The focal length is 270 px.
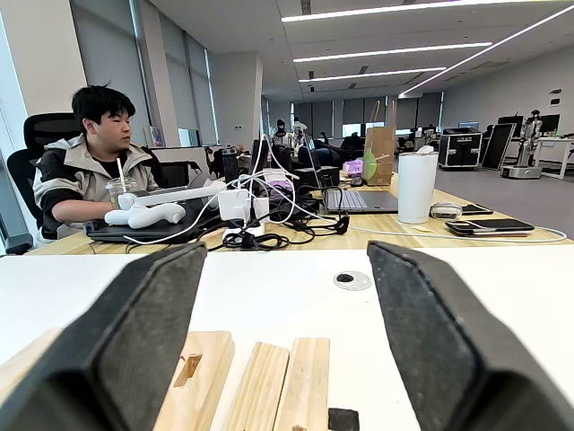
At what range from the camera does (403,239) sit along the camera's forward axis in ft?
1.927

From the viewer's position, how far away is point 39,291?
0.436 m

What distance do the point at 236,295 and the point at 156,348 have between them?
334mm

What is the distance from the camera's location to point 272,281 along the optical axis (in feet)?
1.397

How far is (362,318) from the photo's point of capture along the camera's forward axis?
32.8cm

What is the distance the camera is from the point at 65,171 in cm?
97.2

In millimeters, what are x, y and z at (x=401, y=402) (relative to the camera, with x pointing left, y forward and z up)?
(-93, 222, -138)

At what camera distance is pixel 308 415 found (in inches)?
7.67

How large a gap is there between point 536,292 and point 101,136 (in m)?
1.276

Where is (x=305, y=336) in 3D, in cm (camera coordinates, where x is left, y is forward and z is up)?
(-2.1, 30.3, -11.6)

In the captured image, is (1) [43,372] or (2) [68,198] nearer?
(1) [43,372]

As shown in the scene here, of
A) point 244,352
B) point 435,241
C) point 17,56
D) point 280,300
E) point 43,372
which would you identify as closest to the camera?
point 43,372

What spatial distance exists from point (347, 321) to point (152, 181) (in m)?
1.201

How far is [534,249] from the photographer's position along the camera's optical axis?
1.550 ft

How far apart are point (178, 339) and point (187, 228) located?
2.048 feet

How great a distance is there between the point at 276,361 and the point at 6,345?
1.078ft

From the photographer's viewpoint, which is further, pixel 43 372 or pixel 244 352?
pixel 244 352

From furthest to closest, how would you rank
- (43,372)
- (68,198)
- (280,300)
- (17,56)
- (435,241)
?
(17,56), (68,198), (435,241), (280,300), (43,372)

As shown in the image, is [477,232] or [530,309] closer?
[530,309]

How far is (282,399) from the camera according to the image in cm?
20.8

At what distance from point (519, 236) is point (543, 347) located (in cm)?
36.8

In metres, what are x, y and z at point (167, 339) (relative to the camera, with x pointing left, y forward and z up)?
(0.032, 0.073, -0.029)

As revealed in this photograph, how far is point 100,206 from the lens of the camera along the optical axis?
894mm
